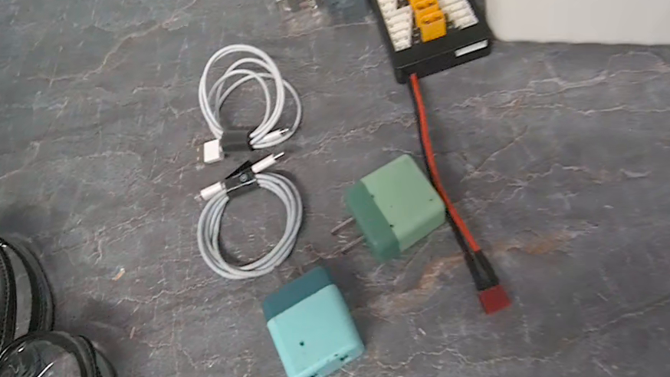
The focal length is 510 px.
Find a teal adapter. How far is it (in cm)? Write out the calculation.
Pixel: (310, 324)
Endpoints: (274, 343), (348, 311)
Size in pixels = sqrt((348 - 274)**2 + (343 - 311)**2) = 81 px
Physical size ~ 4.2 cm
Distance = focal length * physical size / size in pixels = 510 * 4.2 / 81 = 26.4 cm
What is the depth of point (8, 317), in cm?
32.3
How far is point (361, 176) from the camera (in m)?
0.334
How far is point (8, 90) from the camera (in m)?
0.470
